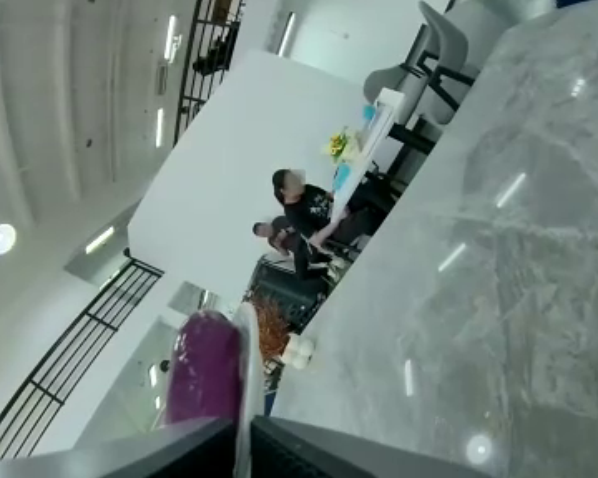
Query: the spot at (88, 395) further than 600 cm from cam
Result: no
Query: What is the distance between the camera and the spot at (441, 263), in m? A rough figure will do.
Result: Roughly 0.38 m from the viewpoint.
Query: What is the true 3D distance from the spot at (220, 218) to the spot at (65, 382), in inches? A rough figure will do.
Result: ~147 in
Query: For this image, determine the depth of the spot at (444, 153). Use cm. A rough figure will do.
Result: I'd say 52 cm.
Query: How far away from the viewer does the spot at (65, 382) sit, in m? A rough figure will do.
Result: Maybe 2.42 m.
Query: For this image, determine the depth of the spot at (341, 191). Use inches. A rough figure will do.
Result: Around 59 in.
